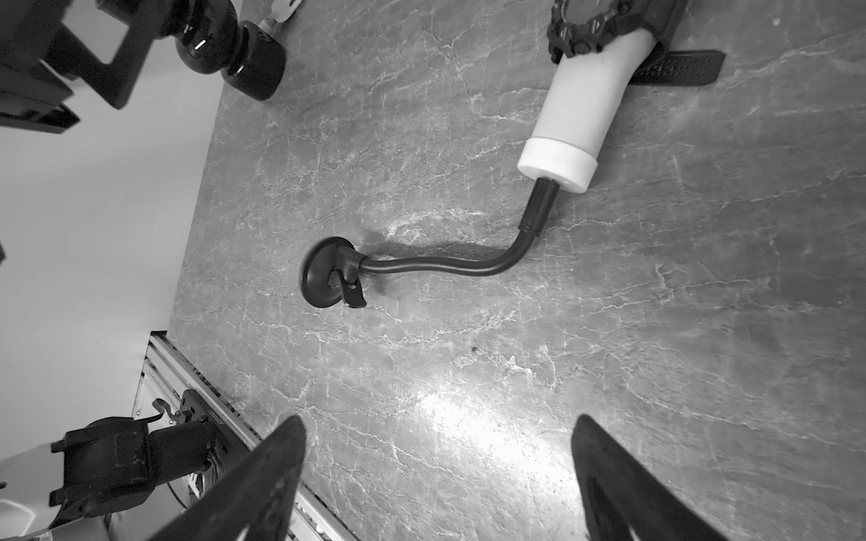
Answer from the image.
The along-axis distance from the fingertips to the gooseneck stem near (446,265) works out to 15.8 cm.
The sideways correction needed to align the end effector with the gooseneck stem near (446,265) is 0.7 cm right.
